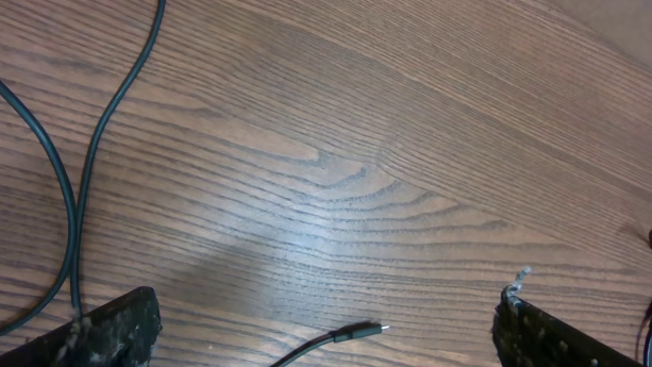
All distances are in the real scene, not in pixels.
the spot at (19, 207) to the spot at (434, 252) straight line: 27.5 centimetres.
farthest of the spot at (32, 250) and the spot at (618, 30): The spot at (618, 30).
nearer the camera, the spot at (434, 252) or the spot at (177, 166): The spot at (177, 166).
